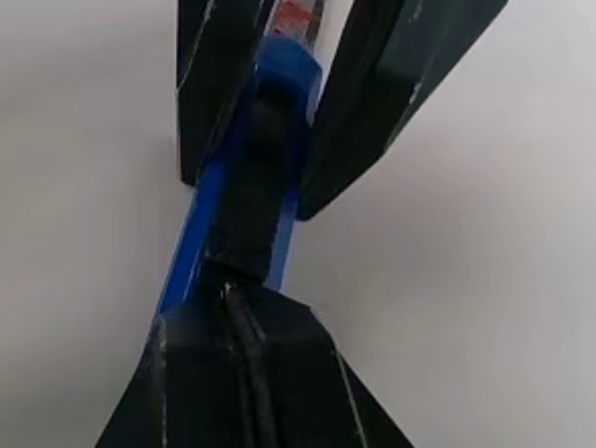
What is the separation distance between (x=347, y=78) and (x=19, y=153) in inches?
2.18

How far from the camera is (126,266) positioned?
0.395ft

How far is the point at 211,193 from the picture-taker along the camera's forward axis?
108mm

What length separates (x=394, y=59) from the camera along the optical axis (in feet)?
0.32

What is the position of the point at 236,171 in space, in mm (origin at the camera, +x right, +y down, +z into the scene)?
(-9, -7, 110)

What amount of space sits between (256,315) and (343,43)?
0.04 metres

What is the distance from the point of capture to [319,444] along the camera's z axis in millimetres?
65

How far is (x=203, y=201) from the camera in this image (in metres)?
0.11

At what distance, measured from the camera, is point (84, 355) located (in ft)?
0.37

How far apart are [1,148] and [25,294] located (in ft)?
0.08

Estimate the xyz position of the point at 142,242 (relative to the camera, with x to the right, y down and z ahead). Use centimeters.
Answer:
(-2.4, 0.3, 12.3)

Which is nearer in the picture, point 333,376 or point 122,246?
point 333,376

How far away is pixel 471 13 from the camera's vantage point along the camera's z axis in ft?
0.32

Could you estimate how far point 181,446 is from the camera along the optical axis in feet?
0.20

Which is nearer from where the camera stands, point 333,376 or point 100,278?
point 333,376

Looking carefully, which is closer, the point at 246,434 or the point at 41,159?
the point at 246,434

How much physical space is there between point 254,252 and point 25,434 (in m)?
0.04

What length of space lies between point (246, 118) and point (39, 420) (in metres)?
0.05

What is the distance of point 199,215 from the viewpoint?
0.11m

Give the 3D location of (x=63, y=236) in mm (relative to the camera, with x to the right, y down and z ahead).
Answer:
(-36, 2, 119)

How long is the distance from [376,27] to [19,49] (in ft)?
0.23
